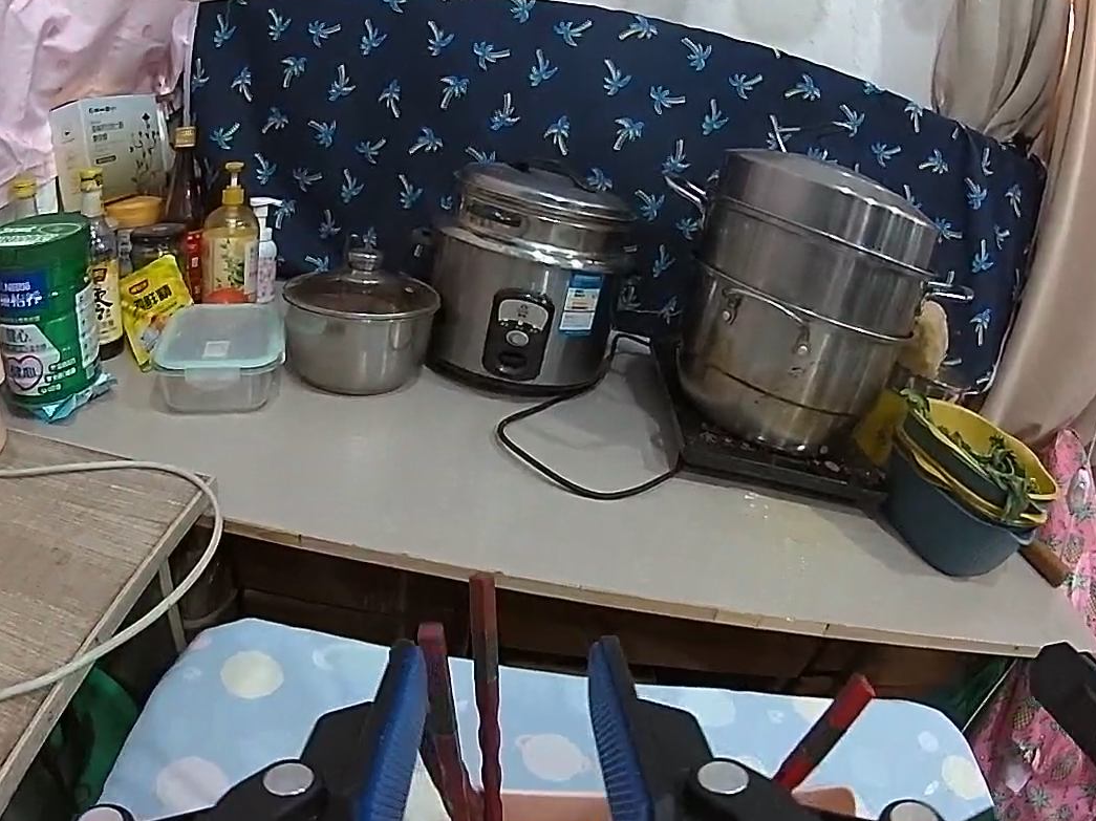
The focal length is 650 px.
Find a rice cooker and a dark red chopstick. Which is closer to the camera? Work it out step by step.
Rice cooker: pixel (534, 254), depth ~ 69.4 cm
Dark red chopstick: pixel (819, 741), depth ~ 23.4 cm
Compare the depths: 23.4 < 69.4
Closer: dark red chopstick
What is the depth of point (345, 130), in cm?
89.3
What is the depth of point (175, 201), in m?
0.791
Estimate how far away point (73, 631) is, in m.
0.350
